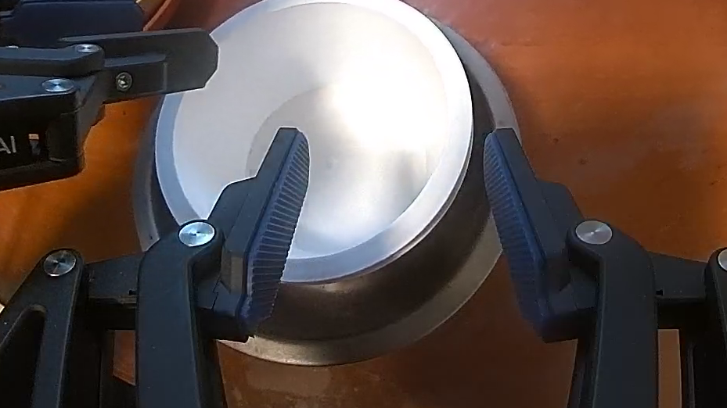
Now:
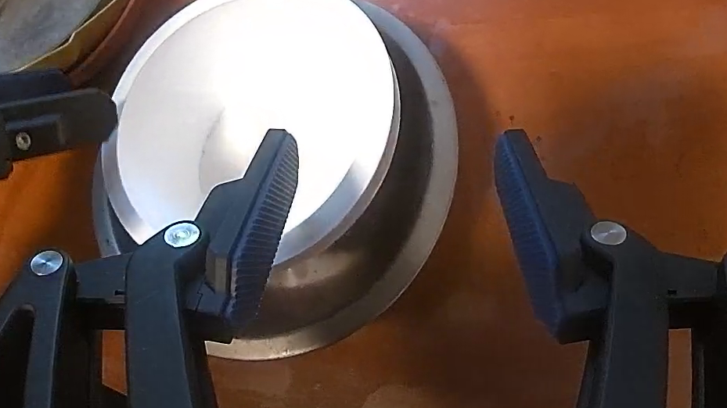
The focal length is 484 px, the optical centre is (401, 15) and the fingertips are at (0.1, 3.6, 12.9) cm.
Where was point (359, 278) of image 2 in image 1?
[410, 294]
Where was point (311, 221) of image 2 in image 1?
[378, 239]
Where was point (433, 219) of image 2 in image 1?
[489, 248]
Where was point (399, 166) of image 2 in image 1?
[465, 192]
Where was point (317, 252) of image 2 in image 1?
[373, 268]
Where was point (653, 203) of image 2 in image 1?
[681, 227]
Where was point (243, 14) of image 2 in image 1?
[330, 18]
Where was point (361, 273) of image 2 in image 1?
[412, 290]
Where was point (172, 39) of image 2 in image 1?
[248, 31]
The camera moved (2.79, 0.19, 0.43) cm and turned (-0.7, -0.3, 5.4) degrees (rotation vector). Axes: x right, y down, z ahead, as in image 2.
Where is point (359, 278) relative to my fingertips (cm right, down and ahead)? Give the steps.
In image 1: (410, 294)
Lens distortion: too large to triangulate
Estimated depth ≈ 12.3 cm
Right of the camera ≈ -1.2 cm
Down from the camera ≈ 7.5 cm
From the fingertips = (right, down, depth) − fingertips = (-1.2, 7.5, 12.3) − (0.1, 3.6, 12.9) = (-1.3, 3.9, -0.6) cm
Would closing now pinch that exact spot? no
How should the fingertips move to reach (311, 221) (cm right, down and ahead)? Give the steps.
In image 1: (378, 239)
Lens distortion: too large to triangulate
Estimated depth ≈ 12.1 cm
Right of the camera ≈ -2.4 cm
Down from the camera ≈ 5.6 cm
From the fingertips = (right, down, depth) − fingertips = (-2.4, 5.6, 12.1) − (0.1, 3.6, 12.9) = (-2.5, 2.0, -0.8) cm
Would closing now pinch that exact spot? maybe
